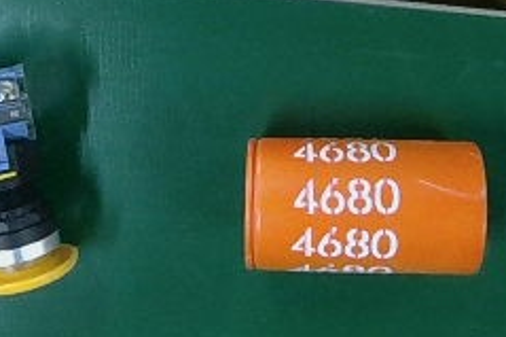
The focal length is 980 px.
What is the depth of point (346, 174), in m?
0.327
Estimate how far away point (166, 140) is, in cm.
36.0
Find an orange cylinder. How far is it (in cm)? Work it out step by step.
Position in the image: (335, 204)
Edges: (245, 203), (487, 208)
Size in the image = sqrt((487 - 245)**2 + (208 - 203)**2) = 242 px
Real size ~ 8.0 cm
Depth = focal length * real size / size in the image = 980 * 8.0 / 242 = 32.4 cm
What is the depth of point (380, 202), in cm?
32.5
